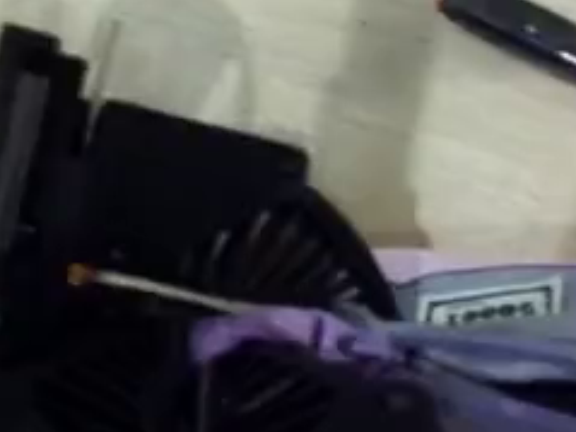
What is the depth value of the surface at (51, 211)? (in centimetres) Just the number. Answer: 18.9
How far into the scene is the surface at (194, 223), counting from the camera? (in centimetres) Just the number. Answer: 21.1
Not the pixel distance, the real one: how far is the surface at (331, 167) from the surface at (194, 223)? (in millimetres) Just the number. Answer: 118
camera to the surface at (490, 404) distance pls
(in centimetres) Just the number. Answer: 20.4
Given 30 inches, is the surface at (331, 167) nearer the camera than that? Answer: Yes.
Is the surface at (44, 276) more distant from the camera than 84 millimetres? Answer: Yes.
